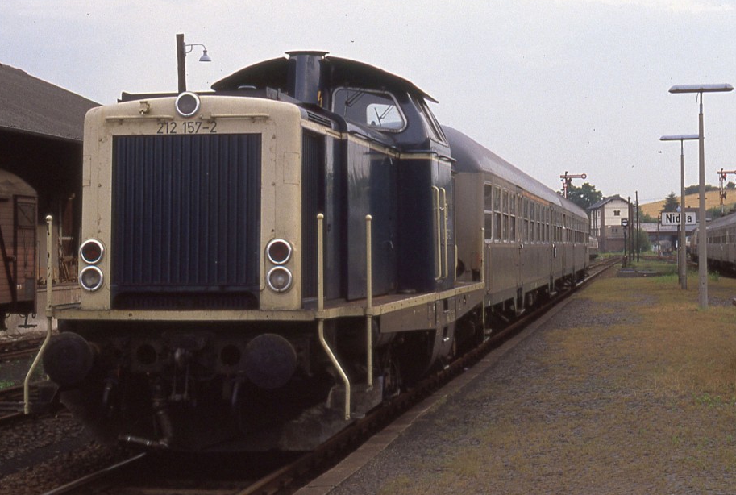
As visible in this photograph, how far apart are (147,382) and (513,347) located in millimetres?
9043

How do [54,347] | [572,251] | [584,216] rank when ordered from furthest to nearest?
[584,216] → [572,251] → [54,347]

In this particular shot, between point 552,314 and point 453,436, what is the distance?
47.1 ft

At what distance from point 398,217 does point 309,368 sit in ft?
9.41

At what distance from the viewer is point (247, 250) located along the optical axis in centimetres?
703

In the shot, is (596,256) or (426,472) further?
(596,256)

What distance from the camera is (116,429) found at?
6917 millimetres

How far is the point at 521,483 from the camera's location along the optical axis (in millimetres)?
6385

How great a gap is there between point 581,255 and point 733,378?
24.2 m

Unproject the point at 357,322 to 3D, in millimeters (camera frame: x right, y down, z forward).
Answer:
(-83, 589, 7445)

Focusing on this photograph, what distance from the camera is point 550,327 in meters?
18.5

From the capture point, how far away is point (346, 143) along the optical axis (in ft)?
25.7

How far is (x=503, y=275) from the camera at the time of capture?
1491cm

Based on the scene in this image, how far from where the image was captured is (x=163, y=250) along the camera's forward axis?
23.5 ft

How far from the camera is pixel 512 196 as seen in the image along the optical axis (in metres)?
16.3

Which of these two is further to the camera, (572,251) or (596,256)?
(596,256)

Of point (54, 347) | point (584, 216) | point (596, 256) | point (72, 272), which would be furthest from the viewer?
point (596, 256)

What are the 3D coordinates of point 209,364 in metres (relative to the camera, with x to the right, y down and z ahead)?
(-1.13, 0.83, 6.68)

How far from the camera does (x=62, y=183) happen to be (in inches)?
859

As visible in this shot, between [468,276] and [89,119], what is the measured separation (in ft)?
19.8

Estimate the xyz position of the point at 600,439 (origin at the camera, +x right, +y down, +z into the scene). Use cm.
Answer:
(191, 158, 777)

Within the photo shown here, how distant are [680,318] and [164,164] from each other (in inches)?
586

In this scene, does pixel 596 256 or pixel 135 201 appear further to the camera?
pixel 596 256
